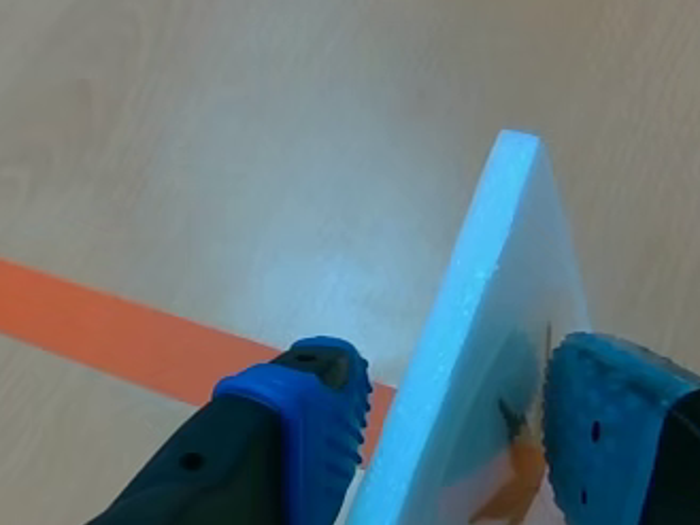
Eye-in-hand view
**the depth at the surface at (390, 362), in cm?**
Around 18.2 cm.

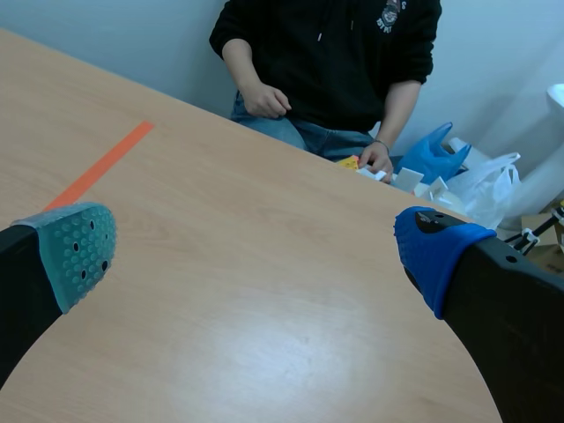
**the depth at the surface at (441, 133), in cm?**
Around 175.2 cm.

